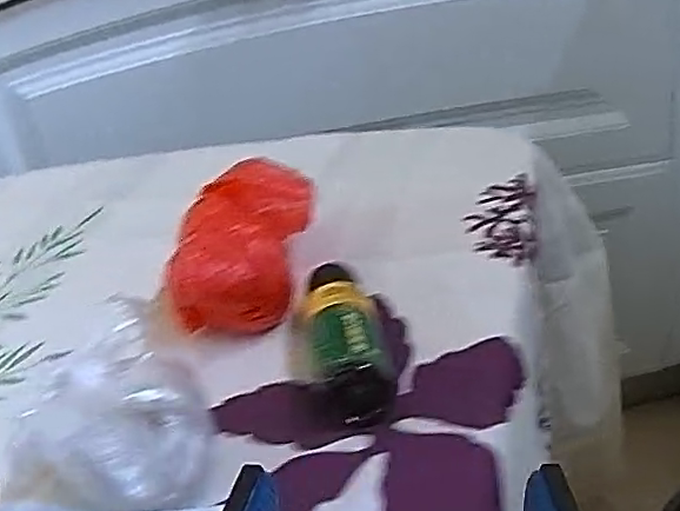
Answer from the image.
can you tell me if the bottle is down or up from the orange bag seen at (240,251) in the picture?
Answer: Down.
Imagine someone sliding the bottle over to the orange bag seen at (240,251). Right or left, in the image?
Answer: Left.
